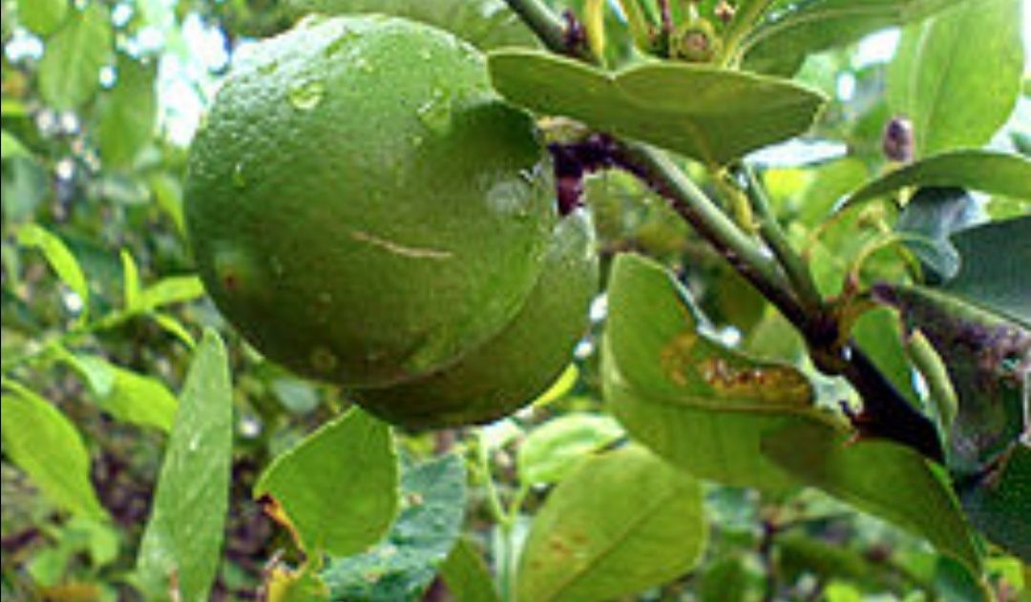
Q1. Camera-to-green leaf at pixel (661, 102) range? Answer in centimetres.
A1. 36.5

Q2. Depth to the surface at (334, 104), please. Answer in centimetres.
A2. 37.0

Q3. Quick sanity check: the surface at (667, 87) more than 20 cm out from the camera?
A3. Yes.

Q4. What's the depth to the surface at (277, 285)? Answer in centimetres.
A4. 36.6

